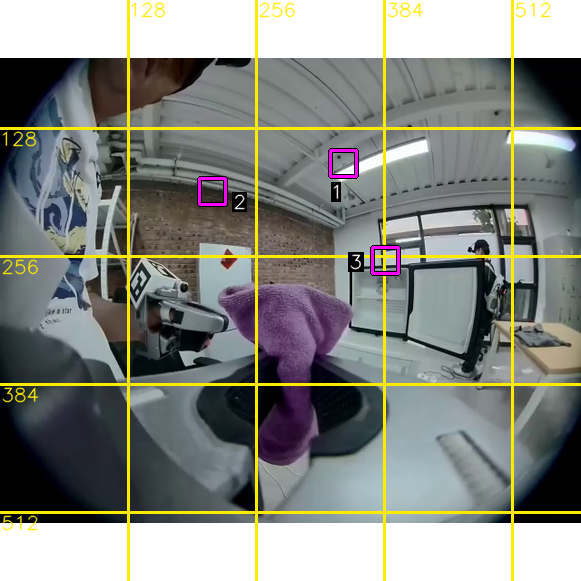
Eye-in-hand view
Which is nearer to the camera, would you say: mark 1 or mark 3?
mark 1
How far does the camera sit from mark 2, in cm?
144 centimeters
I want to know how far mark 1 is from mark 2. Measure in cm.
183 centimeters
